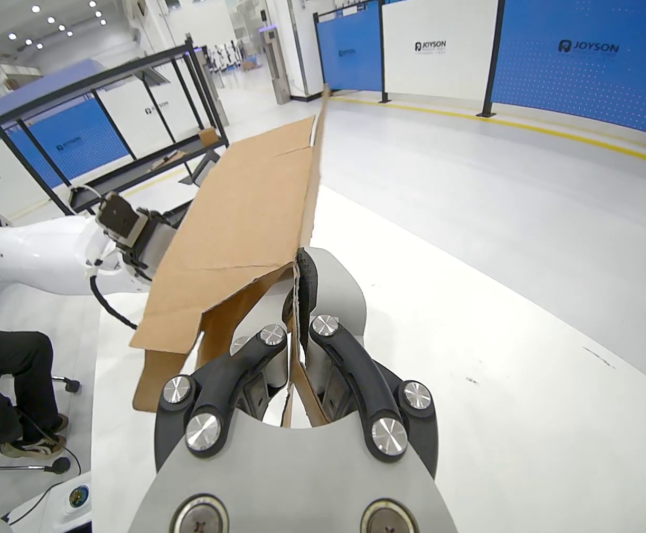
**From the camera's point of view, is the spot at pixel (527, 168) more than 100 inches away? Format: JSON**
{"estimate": false}

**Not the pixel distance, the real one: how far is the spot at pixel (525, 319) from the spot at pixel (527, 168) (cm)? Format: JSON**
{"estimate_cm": 180.3}

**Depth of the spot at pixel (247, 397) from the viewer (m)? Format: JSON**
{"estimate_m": 0.076}

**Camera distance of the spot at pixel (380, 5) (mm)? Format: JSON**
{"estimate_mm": 2551}

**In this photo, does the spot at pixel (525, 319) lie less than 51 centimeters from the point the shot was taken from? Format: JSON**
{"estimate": true}

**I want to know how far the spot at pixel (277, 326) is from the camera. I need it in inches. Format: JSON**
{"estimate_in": 3.5}

